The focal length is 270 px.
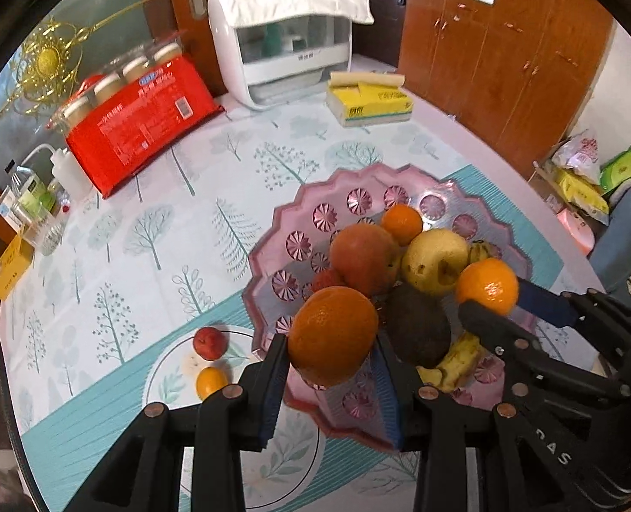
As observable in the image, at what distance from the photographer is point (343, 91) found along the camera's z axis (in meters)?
0.405

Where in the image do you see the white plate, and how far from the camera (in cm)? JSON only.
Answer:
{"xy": [171, 371], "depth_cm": 24.2}

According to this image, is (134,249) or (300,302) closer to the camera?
(300,302)

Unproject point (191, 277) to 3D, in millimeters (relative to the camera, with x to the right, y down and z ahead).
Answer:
(-150, 24, 299)

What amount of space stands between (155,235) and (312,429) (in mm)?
321

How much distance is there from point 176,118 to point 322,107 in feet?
0.929

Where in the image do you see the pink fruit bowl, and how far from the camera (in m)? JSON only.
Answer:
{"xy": [283, 223], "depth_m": 0.250}

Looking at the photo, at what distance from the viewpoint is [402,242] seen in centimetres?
25.6

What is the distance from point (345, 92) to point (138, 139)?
37.6 centimetres

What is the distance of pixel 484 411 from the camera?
63 mm

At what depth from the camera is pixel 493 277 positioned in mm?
126

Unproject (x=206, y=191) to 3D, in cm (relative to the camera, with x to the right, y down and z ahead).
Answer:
(-16.2, -9.9, 37.0)

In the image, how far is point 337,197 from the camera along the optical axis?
0.278m

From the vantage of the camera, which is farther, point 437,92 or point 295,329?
point 437,92

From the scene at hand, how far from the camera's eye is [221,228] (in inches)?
13.08

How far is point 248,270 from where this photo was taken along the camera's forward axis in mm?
300

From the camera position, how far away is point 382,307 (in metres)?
0.237

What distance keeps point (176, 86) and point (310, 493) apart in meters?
0.634

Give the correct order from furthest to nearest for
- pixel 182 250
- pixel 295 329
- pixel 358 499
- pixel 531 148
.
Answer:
pixel 531 148 → pixel 182 250 → pixel 358 499 → pixel 295 329
